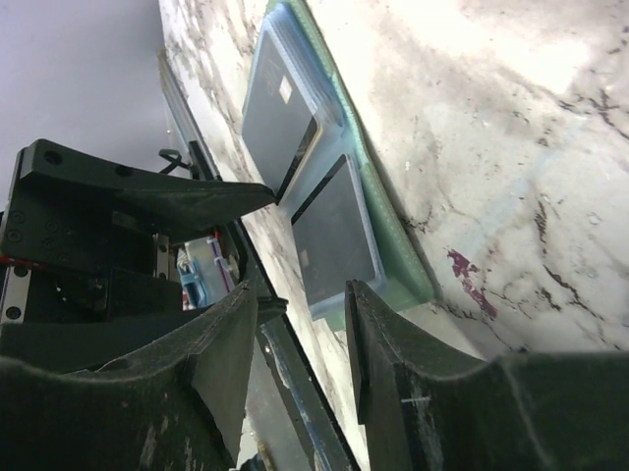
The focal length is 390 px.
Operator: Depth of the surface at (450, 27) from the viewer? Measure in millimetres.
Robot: 106 mm
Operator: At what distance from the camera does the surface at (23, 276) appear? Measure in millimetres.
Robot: 181 mm
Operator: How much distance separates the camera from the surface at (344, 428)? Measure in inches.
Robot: 11.0 in
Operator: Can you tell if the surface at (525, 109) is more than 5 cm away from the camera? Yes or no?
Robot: yes
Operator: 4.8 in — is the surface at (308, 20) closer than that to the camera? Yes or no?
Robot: no
